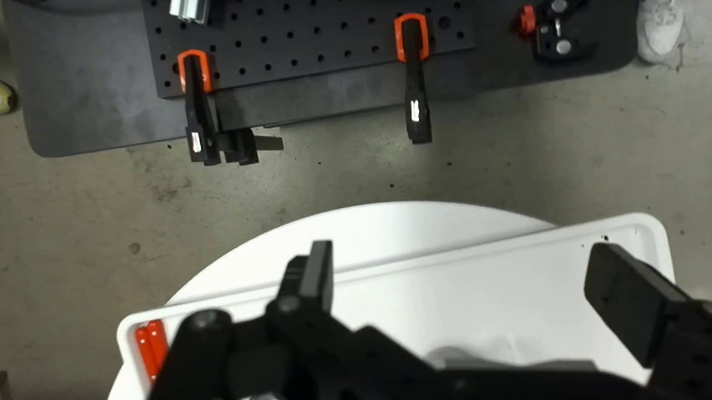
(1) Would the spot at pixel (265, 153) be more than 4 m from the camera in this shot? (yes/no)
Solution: No
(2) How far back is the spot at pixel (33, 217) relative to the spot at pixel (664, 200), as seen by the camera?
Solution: 0.30 m
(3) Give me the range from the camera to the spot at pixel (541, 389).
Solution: 0.08 m
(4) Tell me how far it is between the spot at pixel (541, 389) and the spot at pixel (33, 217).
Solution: 1.95 m
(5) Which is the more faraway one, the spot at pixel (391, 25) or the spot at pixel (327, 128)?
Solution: The spot at pixel (327, 128)
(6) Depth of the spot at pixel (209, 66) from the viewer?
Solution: 0.47 m
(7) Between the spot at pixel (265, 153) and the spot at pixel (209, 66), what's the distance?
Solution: 1.05 m
